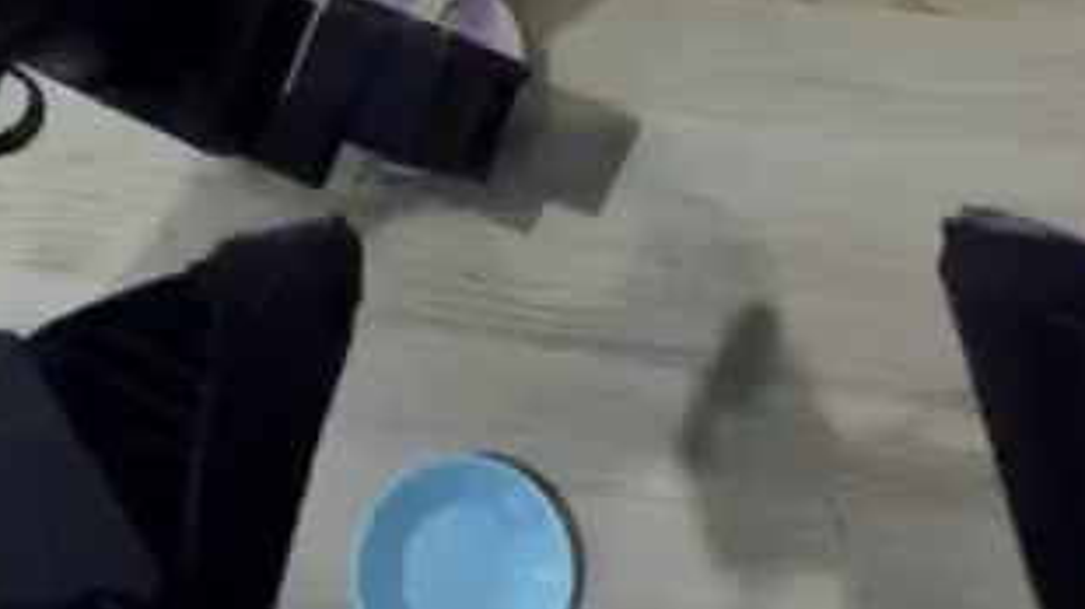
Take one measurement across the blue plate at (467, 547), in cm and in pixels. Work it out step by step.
Actual span ≈ 7.8 cm
Opposite edges: (358, 540), (579, 540)
Apparent span = 579 - 358 = 221 px
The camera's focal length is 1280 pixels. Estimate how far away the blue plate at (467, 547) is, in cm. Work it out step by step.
Distance from the camera = focal length * actual span / apparent span = 1280 * 7.8 / 221 = 45.2 cm
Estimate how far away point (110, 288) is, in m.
0.493
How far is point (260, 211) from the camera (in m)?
0.488
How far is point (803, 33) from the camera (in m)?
0.464
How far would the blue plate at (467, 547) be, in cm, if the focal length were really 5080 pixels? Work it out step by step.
Distance from the camera = focal length * actual span / apparent span = 5080 * 7.8 / 221 = 179.3 cm
